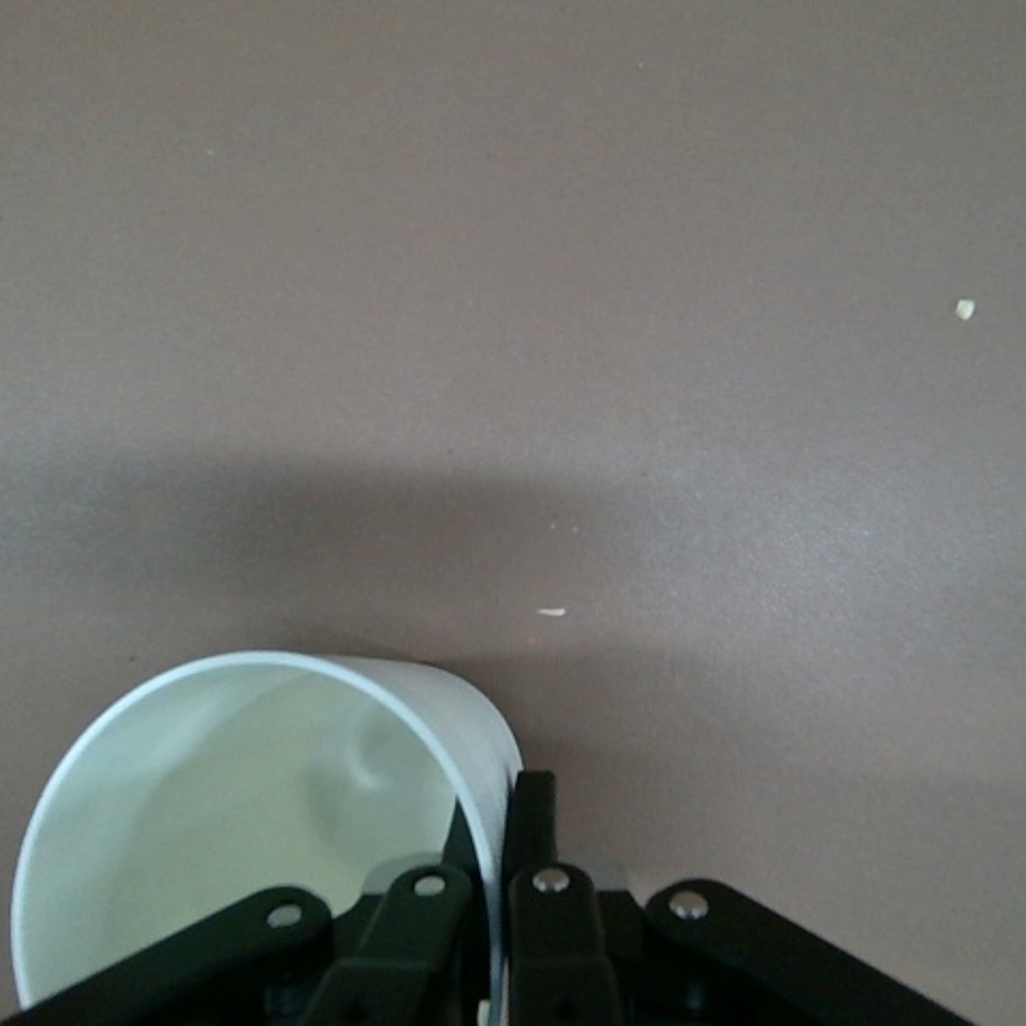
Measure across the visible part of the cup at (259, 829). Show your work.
Real size ≈ 8.0 cm
Opposite edges: (29, 828), (504, 832)
Size in the image = √((504 - 29)² + (832 - 828)²) = 475 px
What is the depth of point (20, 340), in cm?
20.3
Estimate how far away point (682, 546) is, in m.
0.201
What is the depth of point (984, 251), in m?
0.203
